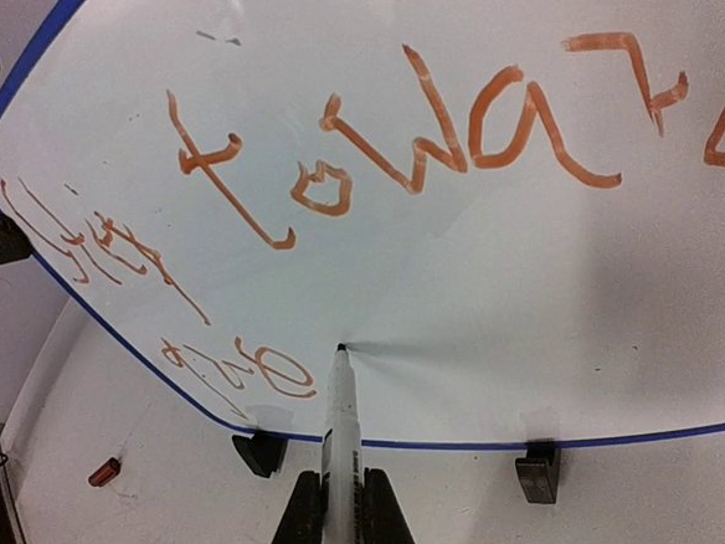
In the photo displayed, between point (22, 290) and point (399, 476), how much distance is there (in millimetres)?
621

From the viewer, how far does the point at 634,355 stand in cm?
11.3

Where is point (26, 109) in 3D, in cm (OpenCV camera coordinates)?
(-10.3, -5.1, 9.7)

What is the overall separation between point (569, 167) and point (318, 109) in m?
0.052

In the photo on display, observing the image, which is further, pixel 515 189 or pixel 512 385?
pixel 512 385

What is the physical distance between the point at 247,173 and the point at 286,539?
8.1 cm

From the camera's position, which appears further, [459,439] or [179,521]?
[179,521]

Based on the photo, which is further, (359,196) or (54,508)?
(54,508)

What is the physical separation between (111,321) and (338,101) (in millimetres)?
167

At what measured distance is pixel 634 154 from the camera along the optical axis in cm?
7.2

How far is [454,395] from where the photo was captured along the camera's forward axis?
150 mm

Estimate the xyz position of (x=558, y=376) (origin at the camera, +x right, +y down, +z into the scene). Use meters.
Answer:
(0.065, 0.034, 0.128)

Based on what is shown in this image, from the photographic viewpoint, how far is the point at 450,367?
0.138m

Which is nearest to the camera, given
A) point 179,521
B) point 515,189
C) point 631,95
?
point 631,95

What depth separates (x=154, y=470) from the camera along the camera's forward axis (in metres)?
0.283

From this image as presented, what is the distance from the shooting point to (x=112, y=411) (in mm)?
350

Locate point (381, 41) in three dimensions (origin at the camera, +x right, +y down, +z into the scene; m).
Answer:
(0.004, -0.041, 0.070)

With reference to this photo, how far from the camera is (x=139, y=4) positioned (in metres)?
0.070

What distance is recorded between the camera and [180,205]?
0.113m

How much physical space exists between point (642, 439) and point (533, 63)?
16.4cm

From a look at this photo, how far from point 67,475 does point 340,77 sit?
1.535 feet

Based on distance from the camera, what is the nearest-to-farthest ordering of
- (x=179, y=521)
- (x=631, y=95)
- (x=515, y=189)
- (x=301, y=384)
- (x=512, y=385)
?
(x=631, y=95) < (x=515, y=189) < (x=512, y=385) < (x=301, y=384) < (x=179, y=521)

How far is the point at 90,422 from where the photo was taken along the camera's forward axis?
0.360 metres
